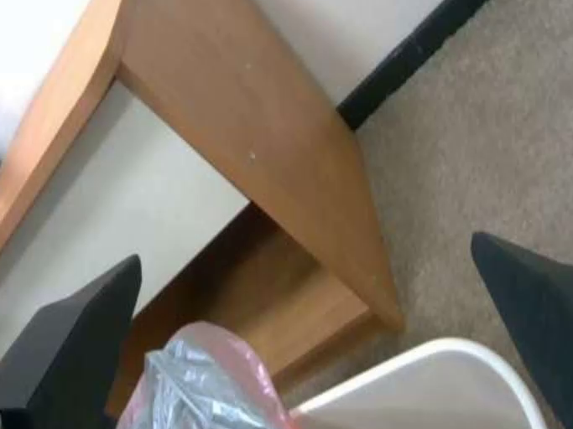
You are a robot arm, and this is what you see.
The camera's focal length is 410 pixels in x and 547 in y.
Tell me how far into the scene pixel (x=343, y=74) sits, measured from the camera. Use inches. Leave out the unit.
27.6
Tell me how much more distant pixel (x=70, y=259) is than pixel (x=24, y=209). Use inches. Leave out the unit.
2.6
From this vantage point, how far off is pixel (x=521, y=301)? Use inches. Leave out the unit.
3.9
